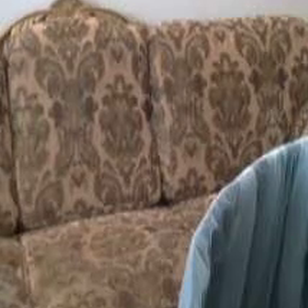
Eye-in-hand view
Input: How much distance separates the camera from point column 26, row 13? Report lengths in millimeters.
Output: 1909
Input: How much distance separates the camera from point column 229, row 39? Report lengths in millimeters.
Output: 1894
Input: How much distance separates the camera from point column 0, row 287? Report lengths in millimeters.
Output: 1249
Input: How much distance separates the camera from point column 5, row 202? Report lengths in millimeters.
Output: 1621
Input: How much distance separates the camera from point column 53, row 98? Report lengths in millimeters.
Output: 1693
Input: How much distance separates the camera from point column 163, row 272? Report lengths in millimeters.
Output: 1262
